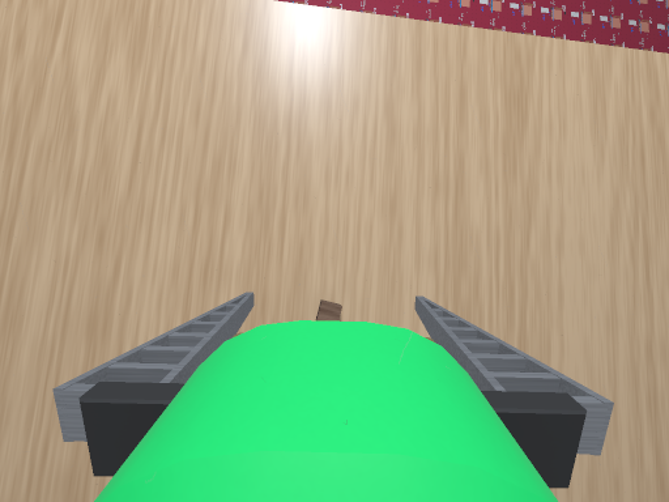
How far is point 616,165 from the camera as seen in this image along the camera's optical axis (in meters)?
0.348

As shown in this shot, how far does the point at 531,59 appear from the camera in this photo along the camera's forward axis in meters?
0.353

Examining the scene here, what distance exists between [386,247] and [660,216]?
1.106 feet

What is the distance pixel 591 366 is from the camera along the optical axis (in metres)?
0.320

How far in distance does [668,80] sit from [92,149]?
0.684 meters

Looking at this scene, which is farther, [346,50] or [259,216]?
[346,50]

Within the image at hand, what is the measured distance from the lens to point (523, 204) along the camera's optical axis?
0.333 metres

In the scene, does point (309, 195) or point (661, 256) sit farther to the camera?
point (661, 256)

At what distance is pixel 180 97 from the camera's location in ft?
1.021

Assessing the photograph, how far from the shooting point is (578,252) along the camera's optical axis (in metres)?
0.333

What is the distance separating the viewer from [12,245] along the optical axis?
0.282 meters

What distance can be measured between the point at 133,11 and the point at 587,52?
0.535 m

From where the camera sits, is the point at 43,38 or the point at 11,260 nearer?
the point at 11,260

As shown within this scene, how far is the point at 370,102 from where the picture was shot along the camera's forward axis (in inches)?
12.96

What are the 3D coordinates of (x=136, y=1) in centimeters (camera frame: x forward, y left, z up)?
(31.7, 21.7, 27.2)

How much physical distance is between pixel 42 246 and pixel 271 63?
30.0 centimetres

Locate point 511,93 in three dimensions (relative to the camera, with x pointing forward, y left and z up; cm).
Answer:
(34.6, -21.1, 18.8)

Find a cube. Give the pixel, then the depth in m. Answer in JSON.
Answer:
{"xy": [328, 311], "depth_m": 0.281}
